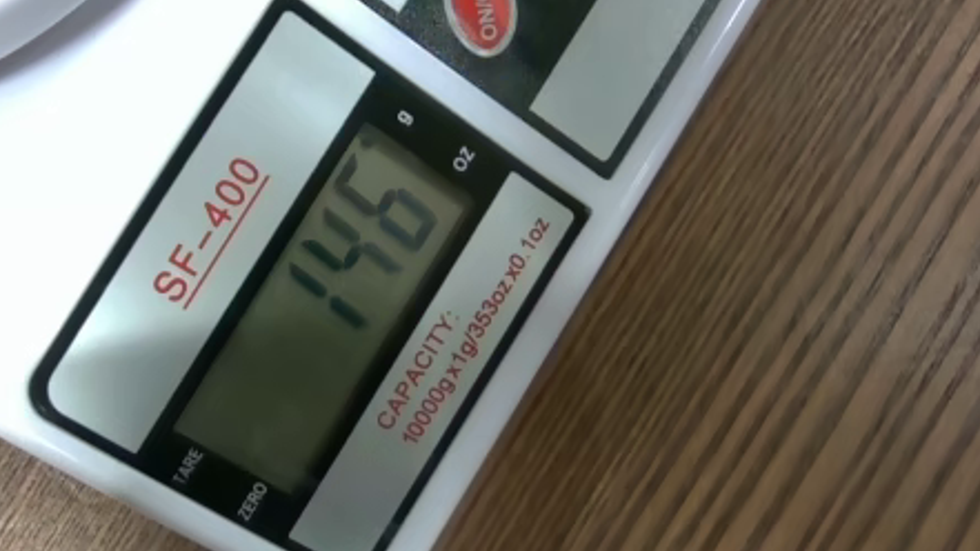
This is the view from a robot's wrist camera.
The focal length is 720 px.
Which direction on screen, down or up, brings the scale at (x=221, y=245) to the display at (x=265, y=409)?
Down.
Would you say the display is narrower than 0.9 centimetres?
No.
